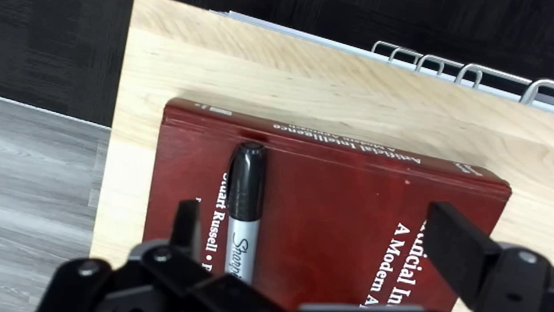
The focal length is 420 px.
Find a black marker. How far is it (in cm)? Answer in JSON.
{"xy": [246, 173], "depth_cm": 26.8}
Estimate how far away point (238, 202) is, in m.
0.275
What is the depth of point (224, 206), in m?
0.297
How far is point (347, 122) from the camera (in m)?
0.311
